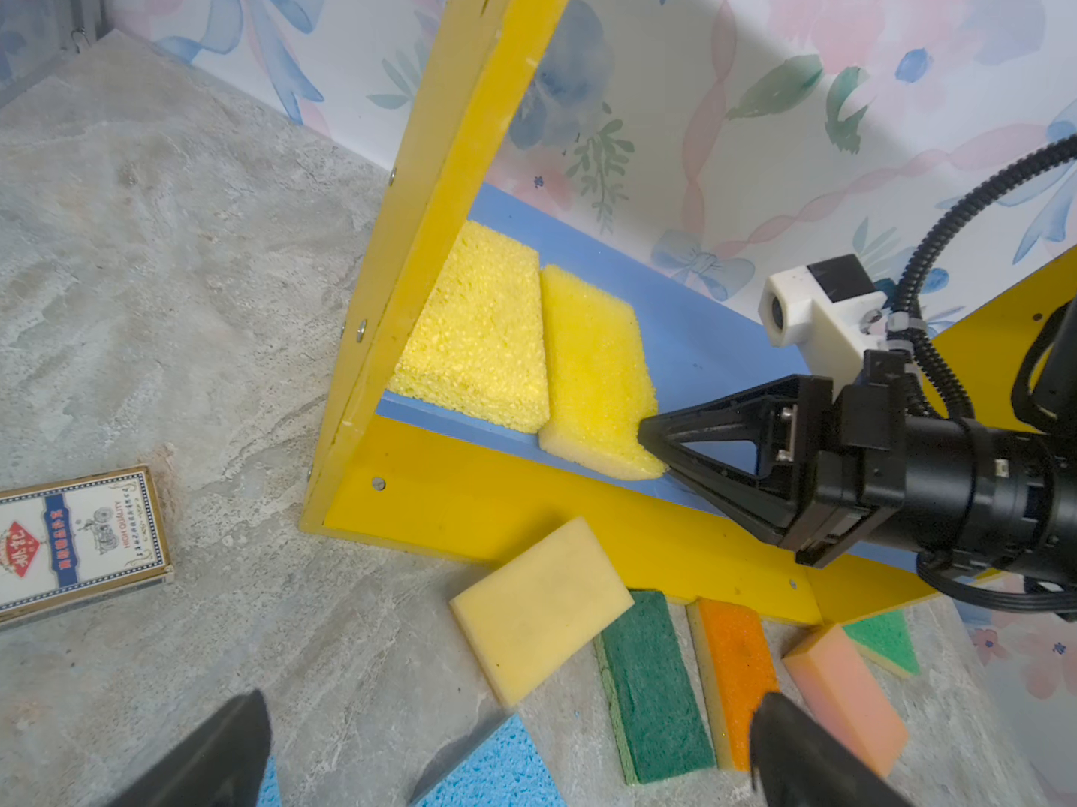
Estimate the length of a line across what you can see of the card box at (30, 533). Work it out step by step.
True span: about 5.8 cm
Edges: (23, 490), (45, 612)
Span in pixels = sqrt((45 - 23)^2 + (612 - 490)^2) = 124 px
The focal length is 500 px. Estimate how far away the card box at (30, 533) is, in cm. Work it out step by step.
Depth = focal length * true span / span in pixels = 500 * 5.8 / 124 = 23.4 cm
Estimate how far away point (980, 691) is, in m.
0.602
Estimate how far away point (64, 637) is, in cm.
23.9
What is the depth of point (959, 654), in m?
0.620
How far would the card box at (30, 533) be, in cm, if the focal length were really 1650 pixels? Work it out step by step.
Depth = focal length * true span / span in pixels = 1650 * 5.8 / 124 = 77.2 cm
